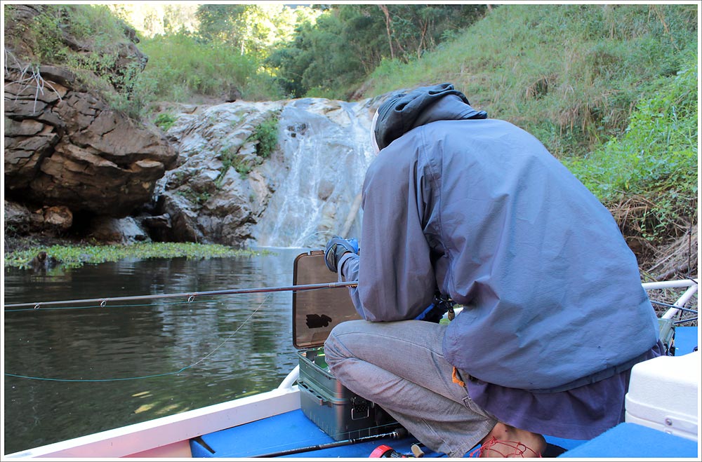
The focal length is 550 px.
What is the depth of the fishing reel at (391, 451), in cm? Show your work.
Endpoints: (370, 453), (424, 453)
True span ≈ 17.5 cm
Span in pixels = 424 − 370 = 54 px
Distance from the camera = focal length × true span / span in pixels = 550 × 17.5 / 54 = 178.2 cm
